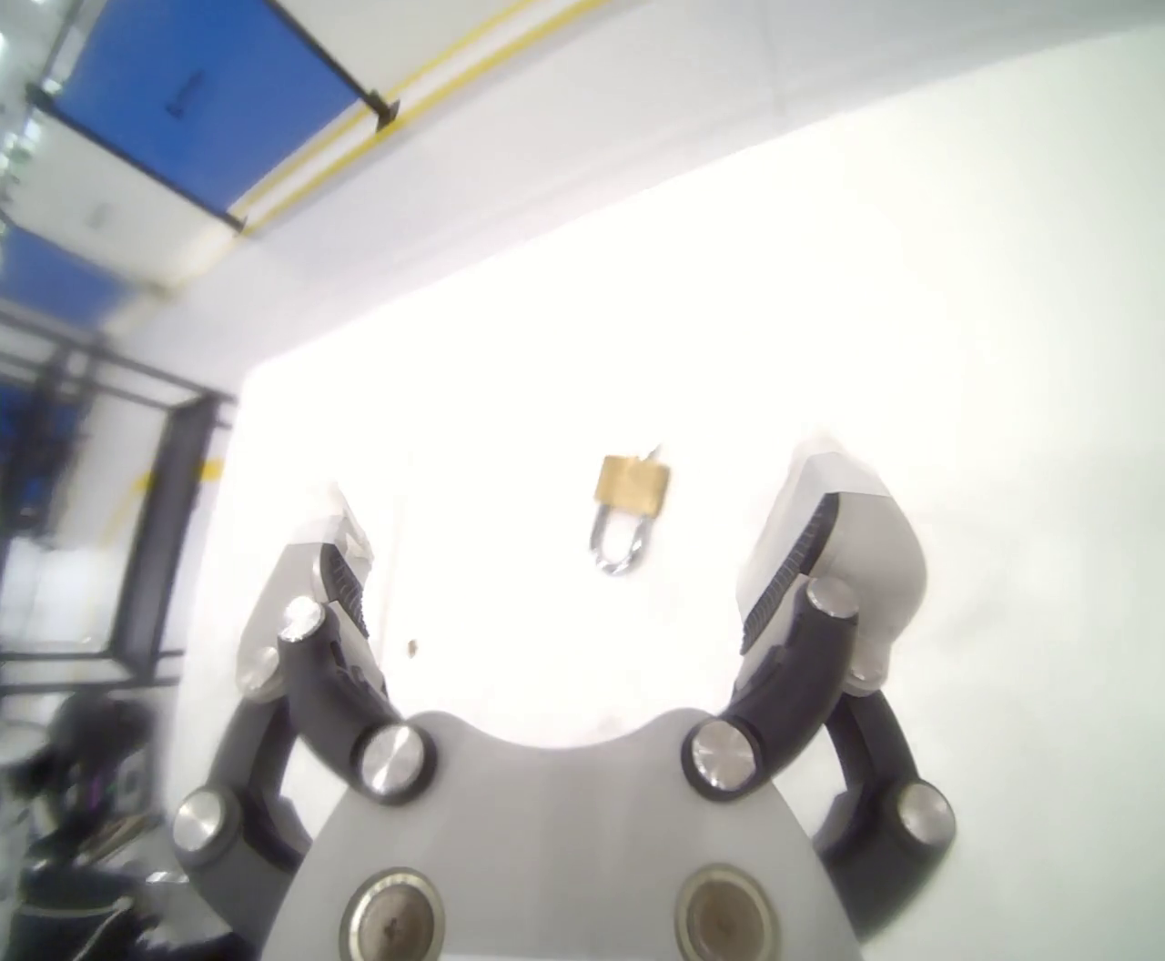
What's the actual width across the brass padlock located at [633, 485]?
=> 41 millimetres
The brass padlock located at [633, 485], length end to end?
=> 78 millimetres
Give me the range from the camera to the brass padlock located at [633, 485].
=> 286 millimetres
